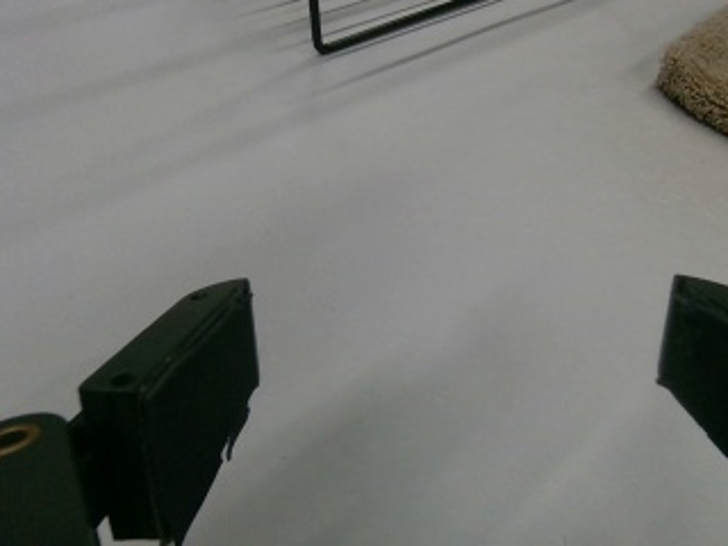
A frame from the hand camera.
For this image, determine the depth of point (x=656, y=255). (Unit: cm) 16.8
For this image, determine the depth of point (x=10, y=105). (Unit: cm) 21.0
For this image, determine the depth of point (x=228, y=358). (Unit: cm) 8.4
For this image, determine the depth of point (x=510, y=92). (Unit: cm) 22.4
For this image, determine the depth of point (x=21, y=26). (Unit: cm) 24.5
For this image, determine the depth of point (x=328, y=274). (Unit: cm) 16.3
